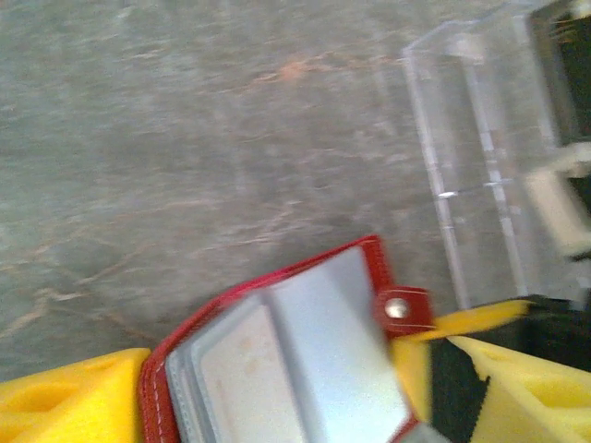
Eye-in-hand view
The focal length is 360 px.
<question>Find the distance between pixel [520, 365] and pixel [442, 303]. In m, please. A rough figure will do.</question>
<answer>Roughly 0.15 m in a straight line.</answer>
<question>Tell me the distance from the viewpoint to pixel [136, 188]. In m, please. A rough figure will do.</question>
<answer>Roughly 0.15 m from the viewpoint.</answer>
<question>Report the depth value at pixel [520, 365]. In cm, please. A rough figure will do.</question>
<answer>I'd say 7 cm.</answer>
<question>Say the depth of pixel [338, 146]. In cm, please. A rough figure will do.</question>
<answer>Its depth is about 20 cm.</answer>
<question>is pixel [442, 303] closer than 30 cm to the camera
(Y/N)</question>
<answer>Y.</answer>
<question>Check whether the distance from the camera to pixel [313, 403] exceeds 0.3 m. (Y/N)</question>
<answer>N.</answer>
